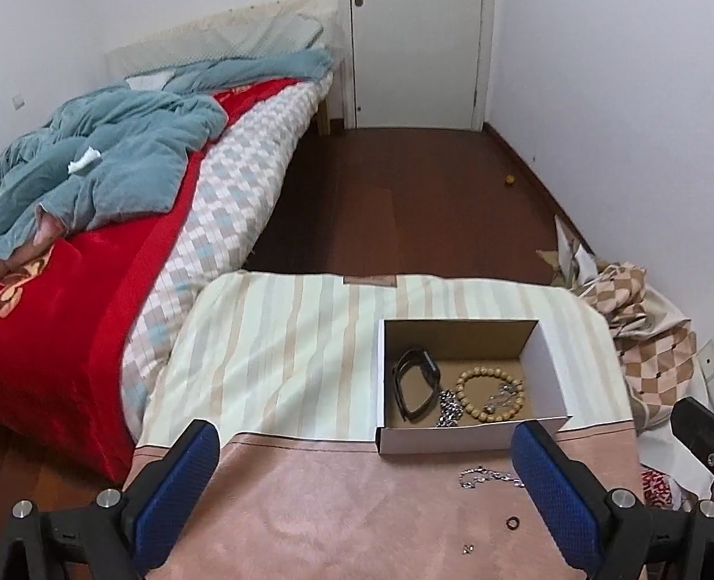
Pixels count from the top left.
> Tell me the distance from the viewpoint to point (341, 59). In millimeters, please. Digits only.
1812
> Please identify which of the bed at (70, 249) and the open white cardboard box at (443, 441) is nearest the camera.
open white cardboard box
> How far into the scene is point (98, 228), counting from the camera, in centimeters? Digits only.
58.0
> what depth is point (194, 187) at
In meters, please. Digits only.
0.671
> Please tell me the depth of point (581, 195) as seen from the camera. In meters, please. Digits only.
1.192
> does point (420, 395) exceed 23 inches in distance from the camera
no
